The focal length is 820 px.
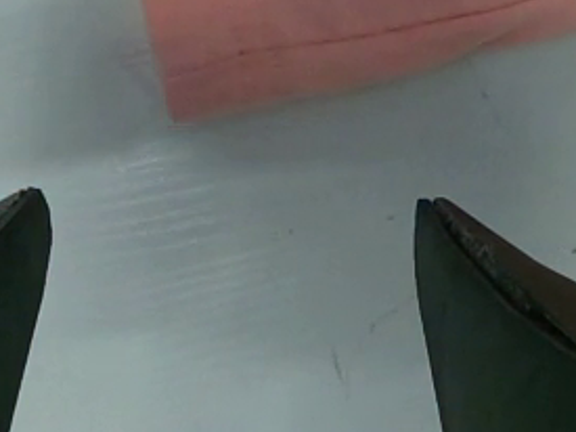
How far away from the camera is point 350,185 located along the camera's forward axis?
0.197 metres

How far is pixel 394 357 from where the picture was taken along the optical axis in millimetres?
224

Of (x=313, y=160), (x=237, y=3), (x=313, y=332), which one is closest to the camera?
(x=237, y=3)

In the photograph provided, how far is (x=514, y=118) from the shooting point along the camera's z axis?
0.190 meters

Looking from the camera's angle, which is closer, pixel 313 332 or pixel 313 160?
pixel 313 160

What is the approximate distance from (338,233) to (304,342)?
3.4 centimetres

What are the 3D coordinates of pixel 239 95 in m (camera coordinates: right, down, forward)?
(-0.011, -0.027, 0.181)

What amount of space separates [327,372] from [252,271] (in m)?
0.038

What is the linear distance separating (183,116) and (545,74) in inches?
3.25

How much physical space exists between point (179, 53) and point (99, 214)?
0.047m

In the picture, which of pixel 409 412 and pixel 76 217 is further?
pixel 409 412

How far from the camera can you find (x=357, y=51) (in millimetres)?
178

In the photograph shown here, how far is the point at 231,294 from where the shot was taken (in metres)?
0.211

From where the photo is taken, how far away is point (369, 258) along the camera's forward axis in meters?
0.208

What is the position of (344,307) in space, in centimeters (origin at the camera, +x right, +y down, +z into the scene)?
(1.4, 2.3, 21.5)

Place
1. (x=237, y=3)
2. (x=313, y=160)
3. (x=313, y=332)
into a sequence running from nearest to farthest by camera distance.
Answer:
1. (x=237, y=3)
2. (x=313, y=160)
3. (x=313, y=332)

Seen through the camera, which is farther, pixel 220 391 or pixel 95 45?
pixel 220 391

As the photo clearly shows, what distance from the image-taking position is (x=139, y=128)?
0.187m

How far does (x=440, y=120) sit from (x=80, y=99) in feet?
0.271

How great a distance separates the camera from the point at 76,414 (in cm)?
22.9

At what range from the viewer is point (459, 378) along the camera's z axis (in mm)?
124

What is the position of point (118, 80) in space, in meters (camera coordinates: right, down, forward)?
(-0.038, -0.030, 0.181)
